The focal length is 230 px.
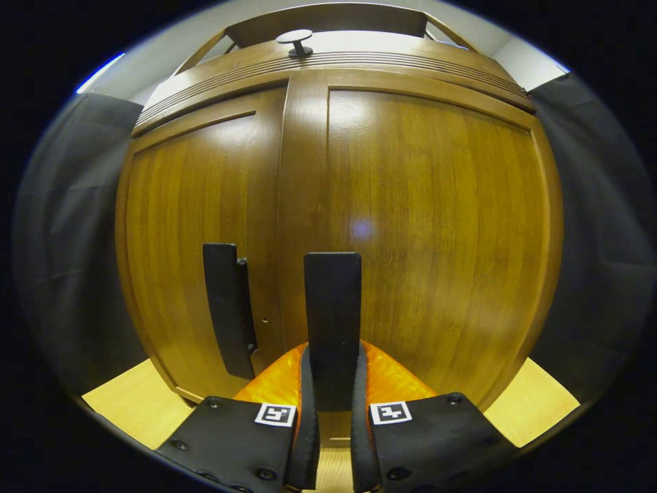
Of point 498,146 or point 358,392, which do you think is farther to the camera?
point 498,146

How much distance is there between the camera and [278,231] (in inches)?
6.73

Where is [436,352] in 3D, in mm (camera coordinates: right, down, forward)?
(102, 113, 166)

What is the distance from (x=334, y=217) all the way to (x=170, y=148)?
22.4cm

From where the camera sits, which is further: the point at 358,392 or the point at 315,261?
the point at 315,261

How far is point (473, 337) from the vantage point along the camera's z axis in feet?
0.522

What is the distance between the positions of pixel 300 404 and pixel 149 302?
276 mm

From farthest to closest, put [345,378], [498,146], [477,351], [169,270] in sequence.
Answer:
[169,270]
[477,351]
[498,146]
[345,378]

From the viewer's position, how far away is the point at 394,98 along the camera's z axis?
0.146 m

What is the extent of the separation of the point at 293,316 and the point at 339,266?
8.4 centimetres

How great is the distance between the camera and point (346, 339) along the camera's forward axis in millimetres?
116

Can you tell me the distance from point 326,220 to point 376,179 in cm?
5.3

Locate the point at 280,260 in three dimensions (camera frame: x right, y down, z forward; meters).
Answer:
(-0.038, 0.013, 0.172)

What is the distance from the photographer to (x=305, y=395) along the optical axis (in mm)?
74

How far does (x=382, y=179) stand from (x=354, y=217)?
0.041 meters

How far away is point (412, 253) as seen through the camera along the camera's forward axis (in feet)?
0.530

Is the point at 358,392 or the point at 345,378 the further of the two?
the point at 345,378

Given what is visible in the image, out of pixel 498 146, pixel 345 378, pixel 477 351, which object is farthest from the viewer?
pixel 477 351

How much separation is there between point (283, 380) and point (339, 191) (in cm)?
14.9

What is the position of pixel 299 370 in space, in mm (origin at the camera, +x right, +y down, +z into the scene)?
(-16, 75, 99)

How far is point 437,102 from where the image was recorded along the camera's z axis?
139mm

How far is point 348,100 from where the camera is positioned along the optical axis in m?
0.154

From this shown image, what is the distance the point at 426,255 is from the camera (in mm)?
160
